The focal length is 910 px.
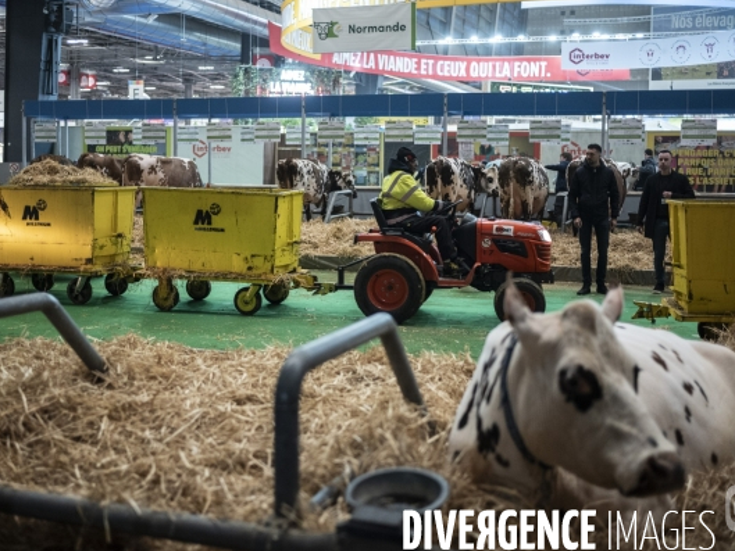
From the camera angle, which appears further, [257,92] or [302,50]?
[257,92]

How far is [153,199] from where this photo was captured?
9.72m

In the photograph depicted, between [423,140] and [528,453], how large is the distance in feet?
48.4

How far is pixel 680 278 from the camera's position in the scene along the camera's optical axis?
769cm

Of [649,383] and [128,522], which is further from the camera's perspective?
[649,383]

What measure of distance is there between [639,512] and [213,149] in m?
20.7

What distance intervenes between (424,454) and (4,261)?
339 inches

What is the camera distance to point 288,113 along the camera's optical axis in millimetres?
18825

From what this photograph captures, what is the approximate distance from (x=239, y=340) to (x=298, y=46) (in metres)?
11.1

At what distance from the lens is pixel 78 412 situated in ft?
11.8

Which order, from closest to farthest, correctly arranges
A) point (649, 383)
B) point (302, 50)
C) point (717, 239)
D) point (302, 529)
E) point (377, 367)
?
point (302, 529)
point (649, 383)
point (377, 367)
point (717, 239)
point (302, 50)

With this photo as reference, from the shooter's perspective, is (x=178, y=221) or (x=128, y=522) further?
(x=178, y=221)

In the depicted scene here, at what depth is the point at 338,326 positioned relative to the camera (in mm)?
8785

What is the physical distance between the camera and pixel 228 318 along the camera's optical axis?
924cm

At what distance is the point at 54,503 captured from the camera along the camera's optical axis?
8.73ft

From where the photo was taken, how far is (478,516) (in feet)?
8.46

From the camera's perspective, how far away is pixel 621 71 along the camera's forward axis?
27.4 m

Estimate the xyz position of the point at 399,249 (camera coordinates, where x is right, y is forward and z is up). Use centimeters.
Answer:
(32, 899, 26)

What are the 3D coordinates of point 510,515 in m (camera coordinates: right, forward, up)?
(0.41, 2.62, -0.69)

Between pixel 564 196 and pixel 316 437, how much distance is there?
13.6 m

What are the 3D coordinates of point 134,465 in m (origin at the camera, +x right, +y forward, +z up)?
(-0.80, 3.09, -0.65)

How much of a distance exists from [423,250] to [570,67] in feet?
43.9

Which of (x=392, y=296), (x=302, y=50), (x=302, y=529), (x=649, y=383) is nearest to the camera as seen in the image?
(x=302, y=529)
